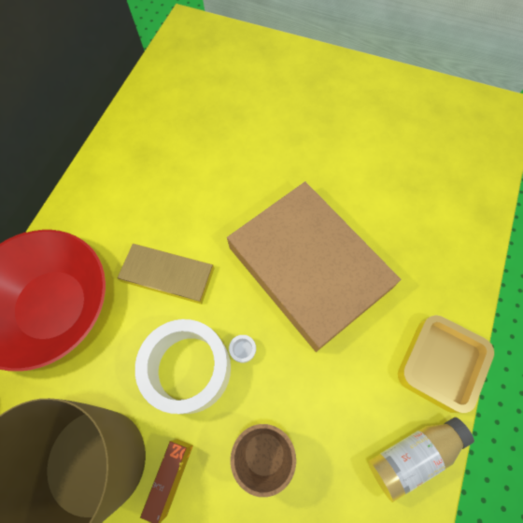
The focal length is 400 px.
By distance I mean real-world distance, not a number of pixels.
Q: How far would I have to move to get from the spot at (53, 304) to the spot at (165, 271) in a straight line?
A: about 152 millimetres
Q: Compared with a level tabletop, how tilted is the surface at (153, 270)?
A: about 0 degrees
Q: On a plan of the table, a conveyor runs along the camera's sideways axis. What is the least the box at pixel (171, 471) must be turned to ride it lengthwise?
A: about 71 degrees
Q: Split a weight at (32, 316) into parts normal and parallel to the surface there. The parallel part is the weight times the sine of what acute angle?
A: about 0 degrees
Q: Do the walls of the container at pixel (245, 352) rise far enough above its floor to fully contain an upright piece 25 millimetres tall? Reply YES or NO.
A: NO
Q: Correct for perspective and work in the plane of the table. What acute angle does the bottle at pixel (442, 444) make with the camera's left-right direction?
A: about 28 degrees
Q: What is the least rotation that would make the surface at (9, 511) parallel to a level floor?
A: about 87 degrees
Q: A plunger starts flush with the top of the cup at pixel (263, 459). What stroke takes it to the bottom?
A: about 58 millimetres
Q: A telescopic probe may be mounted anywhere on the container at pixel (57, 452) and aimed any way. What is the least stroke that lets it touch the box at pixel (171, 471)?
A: about 20 millimetres
